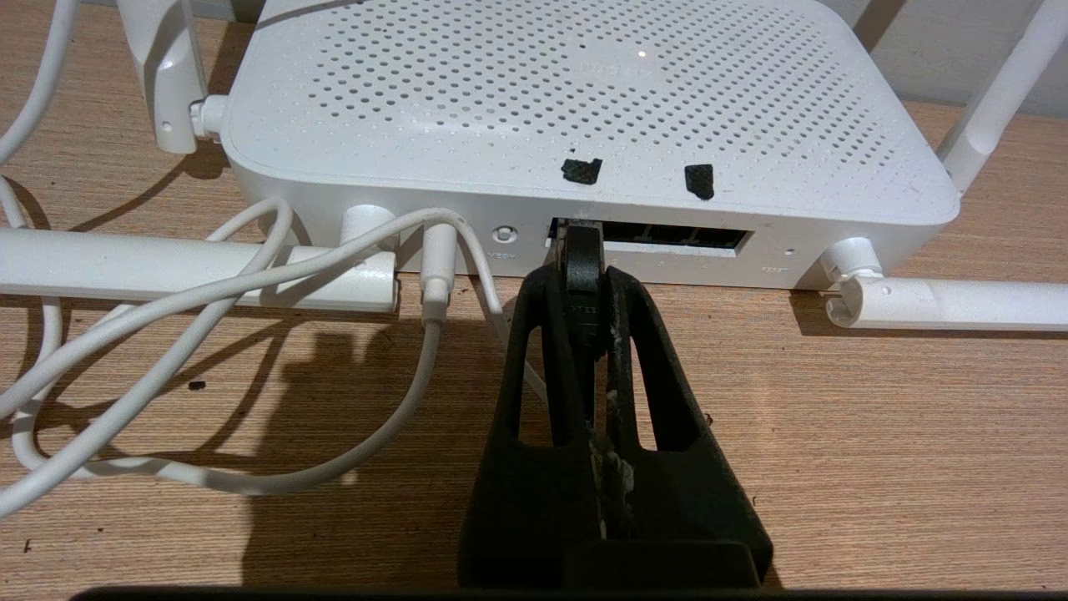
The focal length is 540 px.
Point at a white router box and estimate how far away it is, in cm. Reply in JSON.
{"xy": [413, 105], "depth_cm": 13.9}
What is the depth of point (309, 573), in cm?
11.1
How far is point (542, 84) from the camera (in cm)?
15.0
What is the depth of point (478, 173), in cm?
13.1
